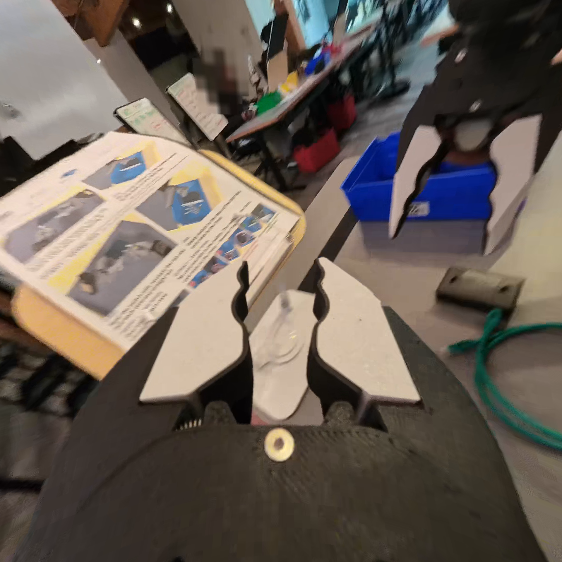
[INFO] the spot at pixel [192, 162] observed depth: 37.0 centimetres
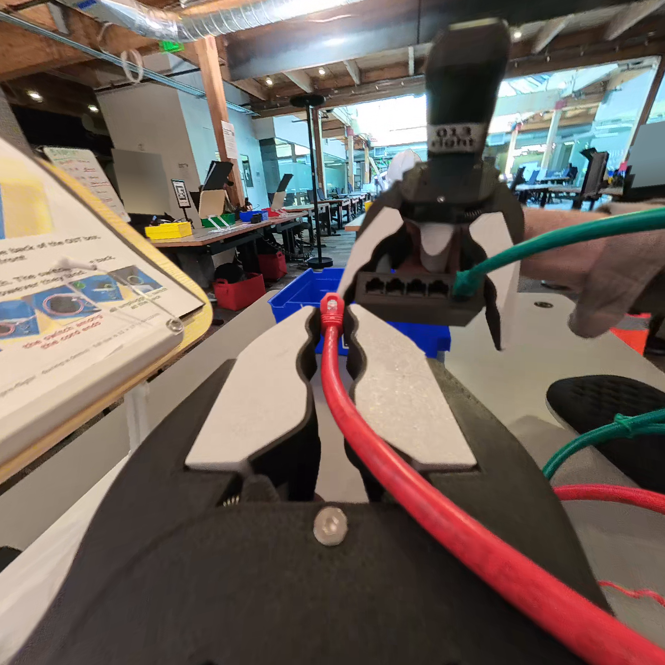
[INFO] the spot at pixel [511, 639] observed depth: 3.8 centimetres
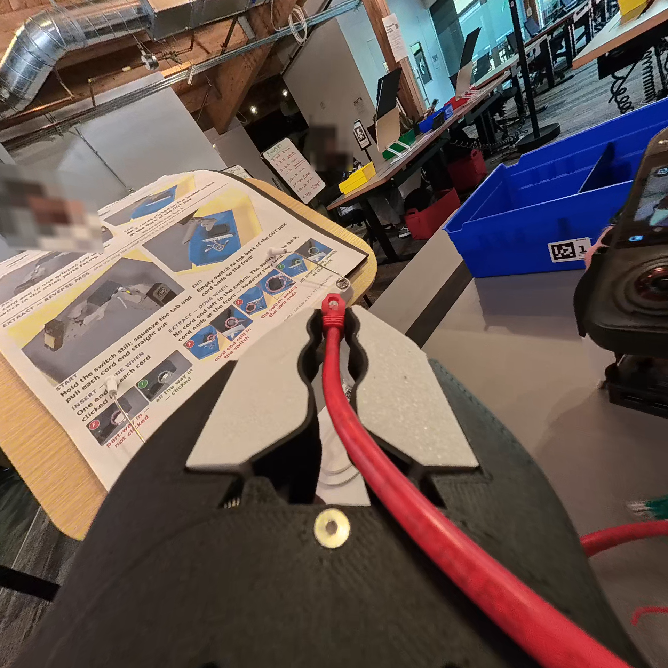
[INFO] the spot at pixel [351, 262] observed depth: 28.7 centimetres
